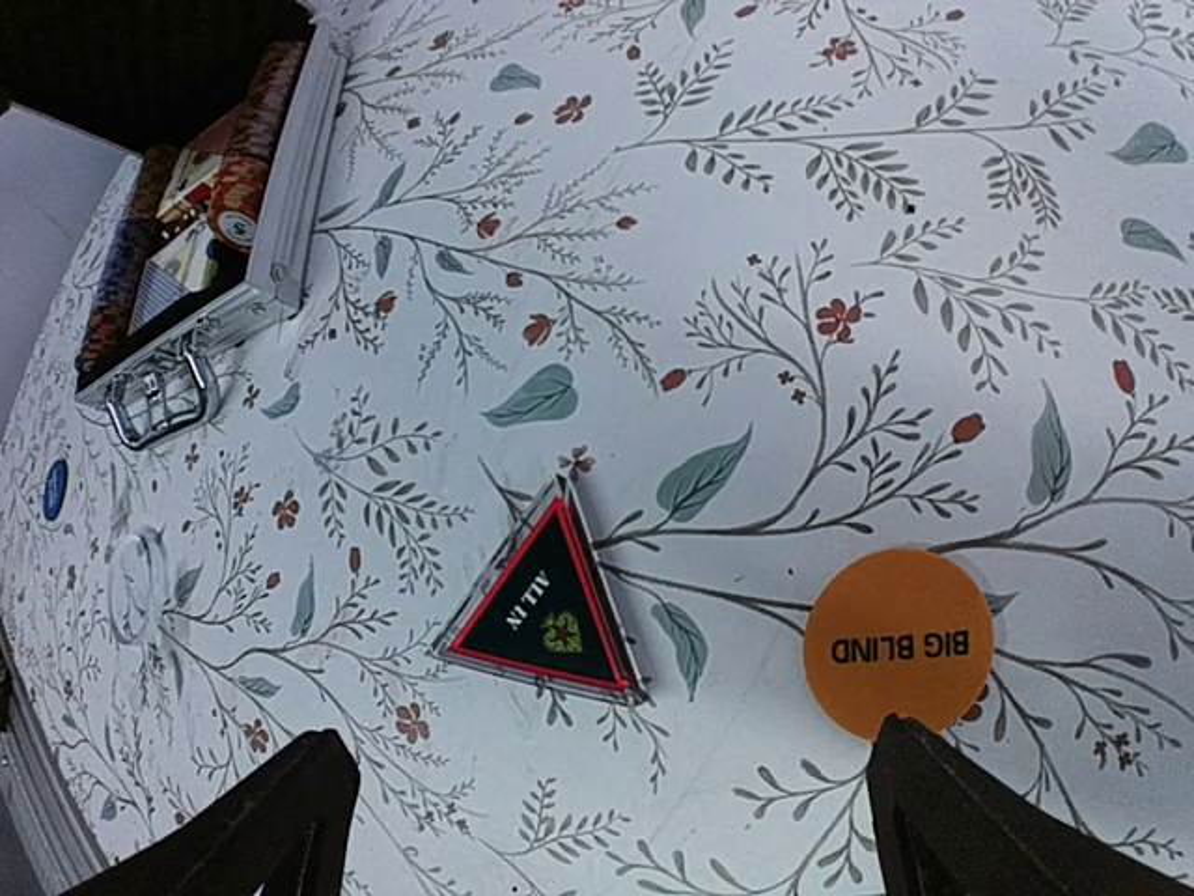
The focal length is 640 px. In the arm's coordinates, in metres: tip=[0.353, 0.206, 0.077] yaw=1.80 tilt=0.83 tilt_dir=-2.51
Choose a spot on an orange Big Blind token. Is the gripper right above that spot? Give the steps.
Orange Big Blind token: at (902, 630)
Where the gripper would land: (712, 717)
Error right in the image ≈ 0.050 m
Error up in the image ≈ 0.019 m
Image right, in the arm's axes = (cos(yaw), sin(yaw)) = (cos(1.80), sin(1.80)) = (-0.227, 0.974)
Image up, in the arm's axes = (-sin(yaw), cos(yaw)) = (-0.974, -0.227)
Move = error right * image right + error up * image up = 0.050 * (-0.227, 0.974) + 0.019 * (-0.974, -0.227) = (-0.030, 0.044) m
Goal = tip + move = (0.353, 0.206) + (-0.030, 0.044) = (0.323, 0.250) m
Length of the move = sqrt((-0.030)^2 + 0.044^2) = 0.053 m
Lined up (within 0.02 m)? 0.053 >= 0.02, so no
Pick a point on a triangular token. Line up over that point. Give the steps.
Triangular token: at (536, 620)
Where the gripper would land: (712, 717)
Error right in the image ≈ -0.050 m
Error up in the image ≈ 0.027 m
Image right, in the arm's axes = (cos(yaw), sin(yaw)) = (cos(1.80), sin(1.80)) = (-0.227, 0.974)
Image up, in the arm's axes = (-sin(yaw), cos(yaw)) = (-0.974, -0.227)
Move = error right * image right + error up * image up = -0.050 * (-0.227, 0.974) + 0.027 * (-0.974, -0.227) = (-0.015, -0.055) m
Goal = tip + move = (0.353, 0.206) + (-0.015, -0.055) = (0.338, 0.151) m
Length of the move = sqrt((-0.015)^2 + (-0.055)^2) = 0.057 m
Lined up already (within 0.02 m)? 0.057 >= 0.02, so no
